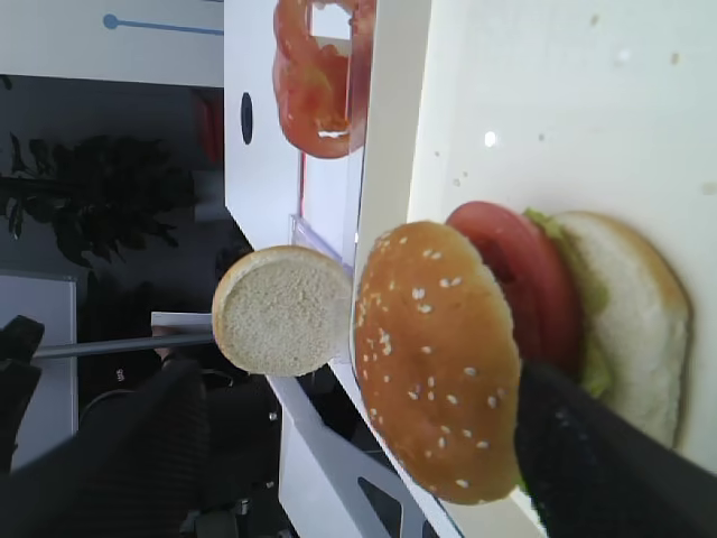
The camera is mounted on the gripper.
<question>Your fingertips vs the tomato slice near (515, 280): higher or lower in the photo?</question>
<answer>lower</answer>
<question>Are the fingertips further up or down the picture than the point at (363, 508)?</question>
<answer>up</answer>
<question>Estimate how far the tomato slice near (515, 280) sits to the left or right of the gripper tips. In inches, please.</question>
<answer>1.8 in to the right</answer>
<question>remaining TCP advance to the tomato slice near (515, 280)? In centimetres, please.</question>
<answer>4.4 cm</answer>
